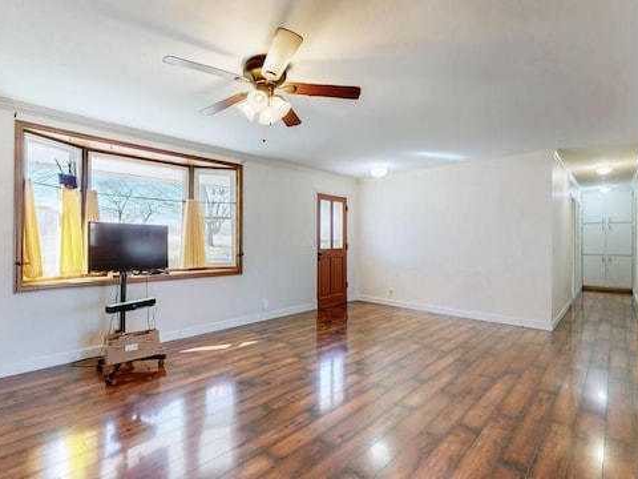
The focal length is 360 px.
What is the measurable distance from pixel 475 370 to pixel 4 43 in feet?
14.7

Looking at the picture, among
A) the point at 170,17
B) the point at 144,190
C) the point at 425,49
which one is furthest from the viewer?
the point at 144,190

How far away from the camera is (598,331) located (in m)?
5.09

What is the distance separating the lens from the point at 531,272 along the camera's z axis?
5.33 m

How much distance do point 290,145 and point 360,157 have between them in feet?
4.04

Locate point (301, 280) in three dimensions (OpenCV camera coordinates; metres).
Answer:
(-0.33, 0.68, 6.01)

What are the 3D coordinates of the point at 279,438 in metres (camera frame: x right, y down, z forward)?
(-0.25, 1.24, 2.22)

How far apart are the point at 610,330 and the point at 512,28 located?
15.7 feet

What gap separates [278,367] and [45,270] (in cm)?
250

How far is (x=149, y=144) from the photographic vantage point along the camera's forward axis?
159 inches

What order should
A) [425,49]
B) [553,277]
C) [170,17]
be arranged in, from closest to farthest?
[170,17], [425,49], [553,277]

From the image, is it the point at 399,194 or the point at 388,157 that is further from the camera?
the point at 399,194

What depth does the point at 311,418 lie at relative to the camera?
2481 millimetres

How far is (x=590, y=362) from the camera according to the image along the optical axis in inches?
151

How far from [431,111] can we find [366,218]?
385cm

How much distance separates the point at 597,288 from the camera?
29.5 ft

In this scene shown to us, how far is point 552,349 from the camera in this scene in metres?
4.26

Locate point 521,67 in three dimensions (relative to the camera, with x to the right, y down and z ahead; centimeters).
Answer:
(142, -121, 265)

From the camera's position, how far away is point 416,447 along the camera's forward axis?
2.20m

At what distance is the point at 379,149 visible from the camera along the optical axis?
4934 mm

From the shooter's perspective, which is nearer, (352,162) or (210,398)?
(210,398)

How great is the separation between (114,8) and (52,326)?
2.95 meters

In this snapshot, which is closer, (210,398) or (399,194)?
(210,398)
